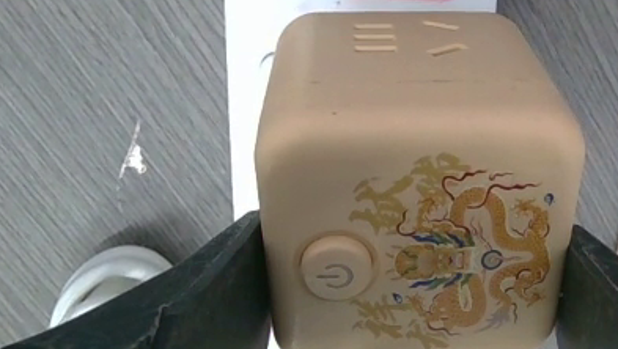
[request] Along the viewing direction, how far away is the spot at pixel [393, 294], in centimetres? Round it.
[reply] 12 cm.
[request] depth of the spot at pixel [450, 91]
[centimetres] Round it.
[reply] 11 cm.
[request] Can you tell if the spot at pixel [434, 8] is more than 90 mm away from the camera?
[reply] Yes.
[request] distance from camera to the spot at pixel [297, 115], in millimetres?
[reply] 112 mm.
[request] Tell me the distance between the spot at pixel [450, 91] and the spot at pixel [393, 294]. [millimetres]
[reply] 38 mm.
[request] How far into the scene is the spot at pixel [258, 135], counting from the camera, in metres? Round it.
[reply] 0.12 m.
